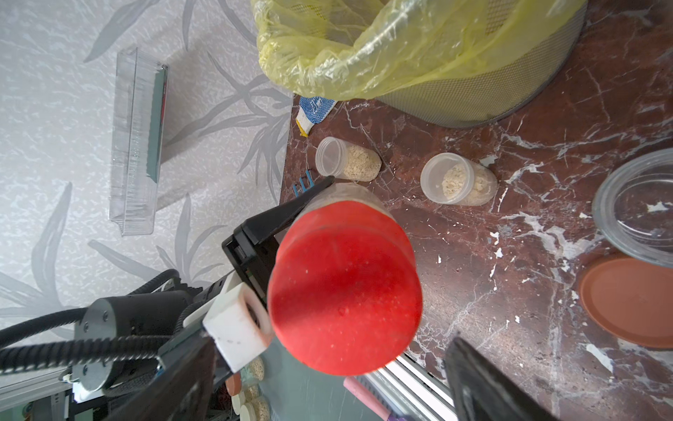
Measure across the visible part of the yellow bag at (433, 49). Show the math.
Physical span: about 22.9 cm
Opposite edges: (258, 49), (530, 49)
Span in the image = 530 - 258 = 272 px
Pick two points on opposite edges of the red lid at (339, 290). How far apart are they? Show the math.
Physical span: about 6.0 cm
Opposite edges: (268, 306), (416, 273)
Span in the image = sqrt((416 - 268)^2 + (306 - 273)^2) = 152 px
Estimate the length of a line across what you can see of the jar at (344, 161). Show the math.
Physical span: about 12.7 cm
Opposite edges: (316, 153), (379, 171)
Span in the image = sqrt((379 - 316)^2 + (171 - 153)^2) = 66 px
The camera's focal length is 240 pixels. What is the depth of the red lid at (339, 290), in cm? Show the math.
Distance from the camera = focal length * physical span / span in the image = 240 * 6.0 / 152 = 9.5 cm
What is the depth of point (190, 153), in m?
0.65
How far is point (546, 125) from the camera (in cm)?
29.6
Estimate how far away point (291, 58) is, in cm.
20.6
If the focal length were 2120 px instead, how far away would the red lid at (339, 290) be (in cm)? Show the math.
Distance from the camera = focal length * physical span / span in the image = 2120 * 6.0 / 152 = 83.7 cm
